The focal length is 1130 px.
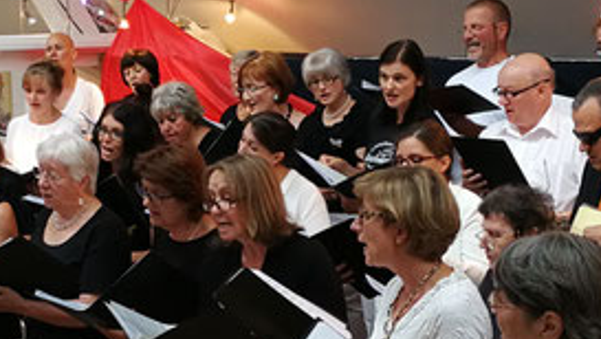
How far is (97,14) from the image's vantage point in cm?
892

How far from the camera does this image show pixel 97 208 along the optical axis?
149 inches

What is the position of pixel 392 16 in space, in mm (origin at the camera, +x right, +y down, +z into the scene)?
(703, -1167, 8769)

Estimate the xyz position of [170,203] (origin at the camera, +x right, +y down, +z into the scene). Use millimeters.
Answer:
(-392, 103, 3380)

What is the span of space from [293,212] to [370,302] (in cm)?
71

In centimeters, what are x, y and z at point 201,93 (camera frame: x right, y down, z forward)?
(-65, -50, 742)

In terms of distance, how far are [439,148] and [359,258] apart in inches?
16.9

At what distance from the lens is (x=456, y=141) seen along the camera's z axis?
364 cm

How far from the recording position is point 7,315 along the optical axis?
4.02 metres

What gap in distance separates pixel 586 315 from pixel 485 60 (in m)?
3.25

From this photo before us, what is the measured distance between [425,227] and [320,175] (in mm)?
1663

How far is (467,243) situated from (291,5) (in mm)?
5955

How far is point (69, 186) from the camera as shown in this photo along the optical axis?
145 inches

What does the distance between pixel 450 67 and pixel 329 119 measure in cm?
193

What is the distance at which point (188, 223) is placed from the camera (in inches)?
135

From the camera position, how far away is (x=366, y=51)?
9408 mm

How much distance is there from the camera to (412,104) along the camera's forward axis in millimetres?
4522

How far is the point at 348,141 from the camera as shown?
4.82 m
